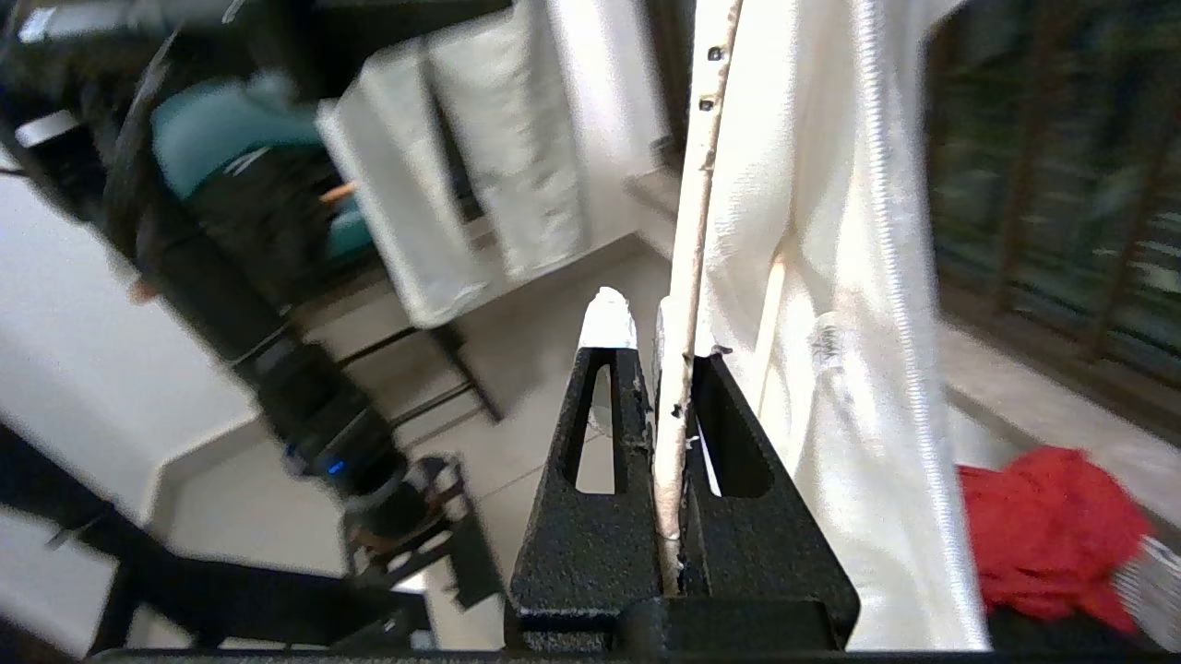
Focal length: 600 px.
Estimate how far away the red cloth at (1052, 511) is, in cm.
59.6
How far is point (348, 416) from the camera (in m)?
0.56
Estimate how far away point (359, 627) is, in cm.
30.2
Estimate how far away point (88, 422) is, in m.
1.39
